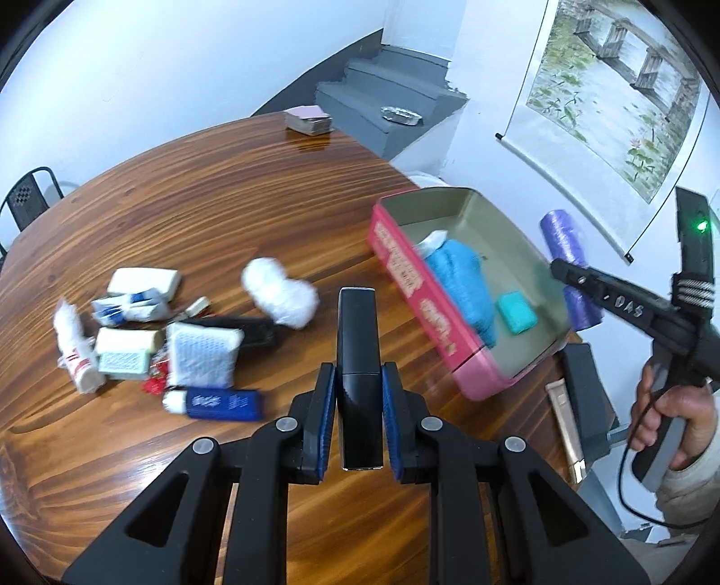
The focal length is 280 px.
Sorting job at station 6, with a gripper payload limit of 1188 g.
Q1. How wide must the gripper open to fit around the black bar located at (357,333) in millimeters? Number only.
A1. 18

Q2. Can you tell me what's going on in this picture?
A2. A wrist or gripper camera looks over a wooden table with small packaged items and an open box, while a person's hand works another black gripper on the right.

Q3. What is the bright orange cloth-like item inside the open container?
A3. The cloth-like item in the container is blue, not orange.

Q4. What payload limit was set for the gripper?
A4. 1188 g

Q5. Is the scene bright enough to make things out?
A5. Yes, it is brightly lit and mostly clear, with some glare on the shiny surfaces.

